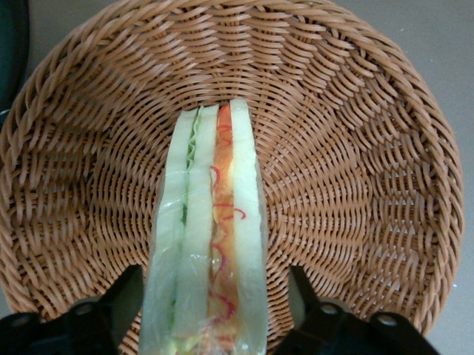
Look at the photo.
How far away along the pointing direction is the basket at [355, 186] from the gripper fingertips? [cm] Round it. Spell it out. Six centimetres
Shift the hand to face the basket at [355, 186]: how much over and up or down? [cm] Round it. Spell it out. Right: ten centimetres, up: four centimetres
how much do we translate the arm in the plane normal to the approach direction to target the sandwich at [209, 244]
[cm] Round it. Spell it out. Left: zero centimetres, up: three centimetres
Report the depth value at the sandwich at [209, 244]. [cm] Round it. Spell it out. Thirteen centimetres
